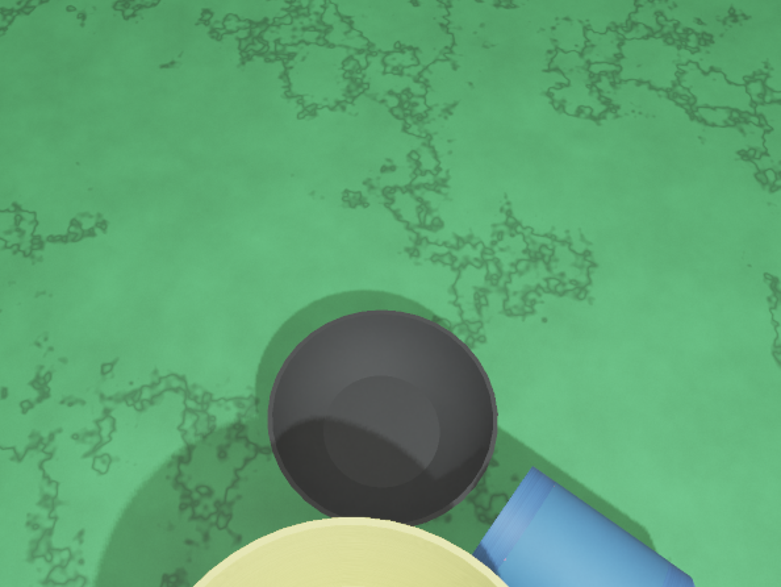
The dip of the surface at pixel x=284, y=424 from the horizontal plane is 56 deg.
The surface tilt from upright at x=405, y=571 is 8 deg.
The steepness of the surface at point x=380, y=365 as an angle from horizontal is 34 deg.
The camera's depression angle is 62 deg.
